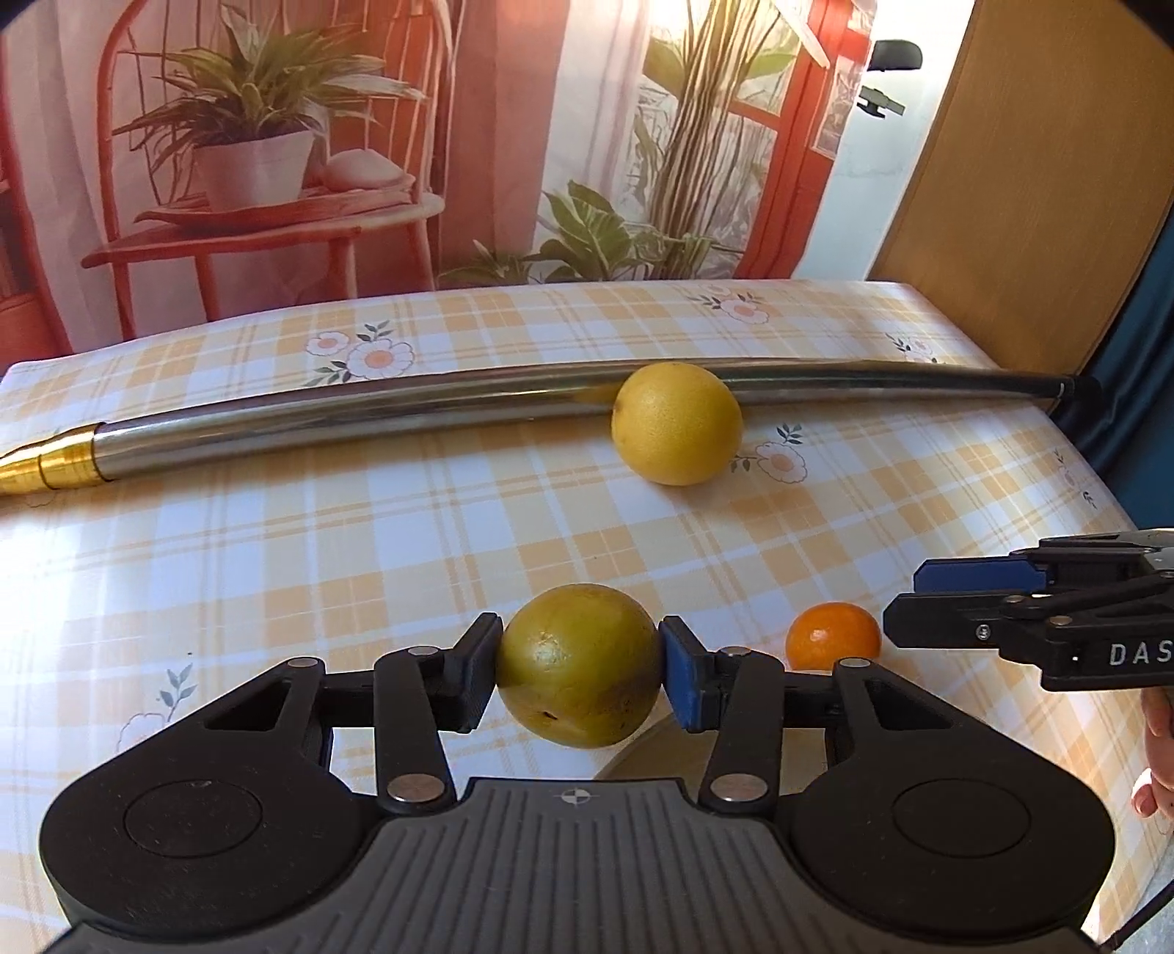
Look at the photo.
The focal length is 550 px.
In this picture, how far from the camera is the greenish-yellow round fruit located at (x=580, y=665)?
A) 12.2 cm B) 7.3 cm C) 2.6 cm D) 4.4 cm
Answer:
A) 12.2 cm
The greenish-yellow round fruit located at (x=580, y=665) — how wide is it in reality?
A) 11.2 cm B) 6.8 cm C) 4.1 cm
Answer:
C) 4.1 cm
